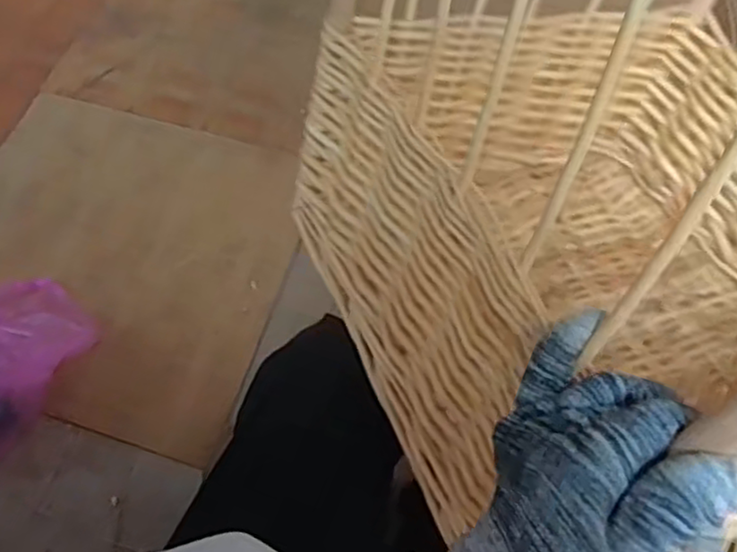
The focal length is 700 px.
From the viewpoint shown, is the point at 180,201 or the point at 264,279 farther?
the point at 180,201

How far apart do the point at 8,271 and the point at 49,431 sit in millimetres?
367

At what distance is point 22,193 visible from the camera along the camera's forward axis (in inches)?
49.36

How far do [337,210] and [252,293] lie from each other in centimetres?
63.4

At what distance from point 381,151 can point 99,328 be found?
75.1cm

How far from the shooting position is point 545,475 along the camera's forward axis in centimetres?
27.4

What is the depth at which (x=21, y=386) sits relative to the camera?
0.953m

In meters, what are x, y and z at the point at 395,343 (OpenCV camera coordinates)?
(0.017, 0.048, 0.500)

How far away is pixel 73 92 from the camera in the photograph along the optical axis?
4.715 feet

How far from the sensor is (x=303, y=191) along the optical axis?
59.4cm

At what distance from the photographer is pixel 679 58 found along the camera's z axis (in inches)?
25.81

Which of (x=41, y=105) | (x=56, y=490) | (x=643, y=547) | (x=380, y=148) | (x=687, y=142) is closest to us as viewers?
(x=643, y=547)

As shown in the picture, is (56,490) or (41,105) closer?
(56,490)

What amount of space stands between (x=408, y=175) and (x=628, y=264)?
0.297 metres

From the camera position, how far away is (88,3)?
1574mm

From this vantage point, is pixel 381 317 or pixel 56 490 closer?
pixel 381 317

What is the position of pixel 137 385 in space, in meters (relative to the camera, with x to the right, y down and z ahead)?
(-0.353, 0.166, 1.027)

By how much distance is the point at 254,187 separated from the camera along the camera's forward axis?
4.524 ft

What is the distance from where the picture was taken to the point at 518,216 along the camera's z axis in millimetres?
672

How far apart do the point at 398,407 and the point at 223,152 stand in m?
0.962

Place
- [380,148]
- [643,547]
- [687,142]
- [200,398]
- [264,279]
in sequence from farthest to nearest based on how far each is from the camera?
1. [264,279]
2. [200,398]
3. [687,142]
4. [380,148]
5. [643,547]

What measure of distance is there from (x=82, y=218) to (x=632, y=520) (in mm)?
1199

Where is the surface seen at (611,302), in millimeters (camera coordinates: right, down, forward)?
(197, 24, 621)
